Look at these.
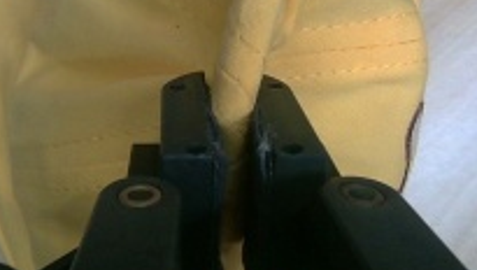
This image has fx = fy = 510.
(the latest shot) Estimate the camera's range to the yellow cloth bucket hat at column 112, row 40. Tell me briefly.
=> That's 15.2 cm.
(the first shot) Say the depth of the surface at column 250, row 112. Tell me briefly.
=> It's about 9.7 cm away.
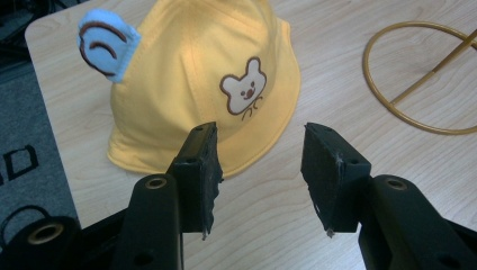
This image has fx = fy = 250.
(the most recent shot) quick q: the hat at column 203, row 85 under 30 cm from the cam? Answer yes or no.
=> yes
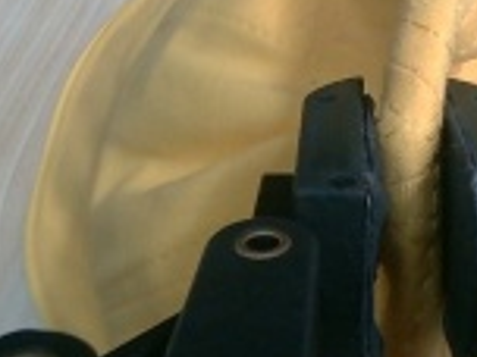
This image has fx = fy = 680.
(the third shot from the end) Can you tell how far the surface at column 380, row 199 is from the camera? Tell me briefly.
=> It's roughly 7.7 cm from the lens.
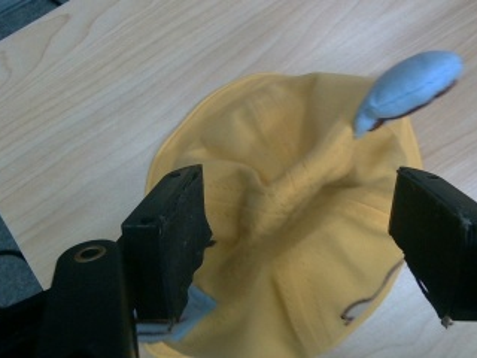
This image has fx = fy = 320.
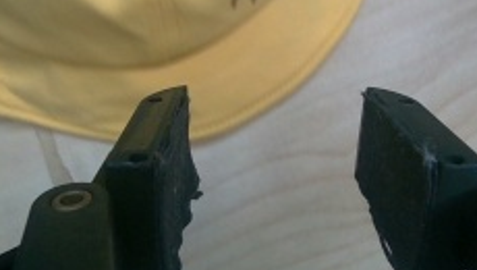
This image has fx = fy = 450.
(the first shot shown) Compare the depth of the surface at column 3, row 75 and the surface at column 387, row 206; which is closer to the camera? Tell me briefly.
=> The surface at column 387, row 206 is nearer.
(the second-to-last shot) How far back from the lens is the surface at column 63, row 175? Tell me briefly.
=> The depth is 25.5 cm.
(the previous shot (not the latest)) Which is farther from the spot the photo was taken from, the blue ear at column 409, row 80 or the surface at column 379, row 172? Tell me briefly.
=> Farther: the surface at column 379, row 172
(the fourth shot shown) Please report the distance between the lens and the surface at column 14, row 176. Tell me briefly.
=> It's about 25.8 cm away.
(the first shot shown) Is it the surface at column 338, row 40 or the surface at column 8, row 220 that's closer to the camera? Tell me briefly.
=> Looks like the surface at column 338, row 40.
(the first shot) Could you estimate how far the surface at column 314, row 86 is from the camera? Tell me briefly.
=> I'd estimate 13.5 cm.
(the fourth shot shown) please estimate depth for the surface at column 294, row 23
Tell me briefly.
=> Roughly 25.0 cm from the viewpoint.
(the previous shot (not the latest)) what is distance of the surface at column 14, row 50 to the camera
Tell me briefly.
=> Looks like 26.9 cm.
